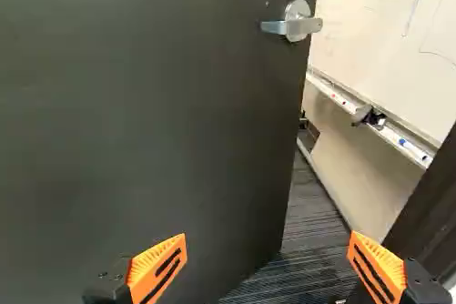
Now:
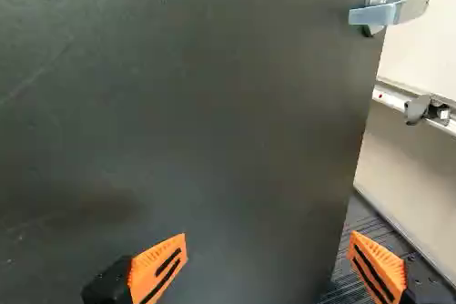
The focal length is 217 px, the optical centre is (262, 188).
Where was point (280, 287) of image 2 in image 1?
[218, 220]
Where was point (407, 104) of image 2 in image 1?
[356, 110]
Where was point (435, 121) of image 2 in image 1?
[373, 126]
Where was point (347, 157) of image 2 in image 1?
[283, 132]
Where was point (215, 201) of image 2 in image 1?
[161, 116]
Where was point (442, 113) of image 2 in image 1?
[380, 120]
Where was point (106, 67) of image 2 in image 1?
[108, 25]
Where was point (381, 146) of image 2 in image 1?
[347, 150]
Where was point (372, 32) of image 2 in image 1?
[290, 40]
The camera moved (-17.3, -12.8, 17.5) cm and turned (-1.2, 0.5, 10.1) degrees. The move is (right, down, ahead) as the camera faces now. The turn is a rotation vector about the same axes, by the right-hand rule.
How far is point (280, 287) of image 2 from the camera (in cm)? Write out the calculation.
Match in image 1: (218, 220)
Lens distortion: small
Without the rotation = (218, 220) rotated by (1.2, -0.5, -10.1) degrees = (222, 223)
Disparity in y = 223 - 287 = -64 px
Pixels from centre = 223 - 188 = 35 px
Depth = (focal length × move down - pixels from centre × move ahead) / disparity = (217 × (-12.8) - 35 × 17.5) / (-64) = (-2777.6 - 612.5) / (-64) = -3390.1 / (-64) = 53.0 cm
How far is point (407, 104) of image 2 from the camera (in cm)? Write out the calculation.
Match in image 1: (356, 110)
Lens distortion: small
Without the rotation = (356, 110) rotated by (1.2, -0.5, -10.1) degrees = (339, 90)
Disparity in x = 339 - 407 = -68 px
Pixels from centre = 339 - 262 = 77 px
Depth = (focal length × move right - pixels from centre × move ahead) / disparity = (217 × (-17.3) - 77 × 17.5) / (-68) = (-3754.1 - 1347.5) / (-68) = -5101.6 / (-68) = 75.0 cm
